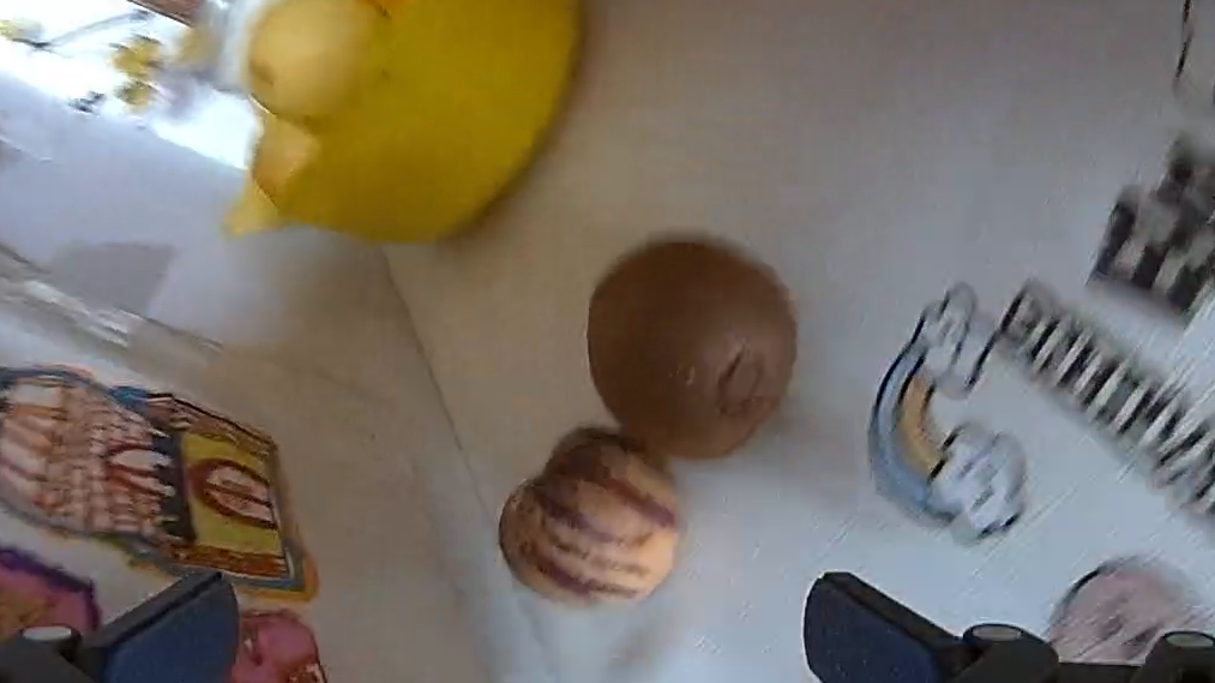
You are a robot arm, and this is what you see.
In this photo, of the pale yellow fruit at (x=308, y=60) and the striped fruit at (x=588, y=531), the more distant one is the pale yellow fruit.
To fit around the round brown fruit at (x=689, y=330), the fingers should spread 2 inches.
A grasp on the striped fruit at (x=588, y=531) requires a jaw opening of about 2 inches.
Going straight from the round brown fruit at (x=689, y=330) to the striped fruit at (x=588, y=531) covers 2 inches.
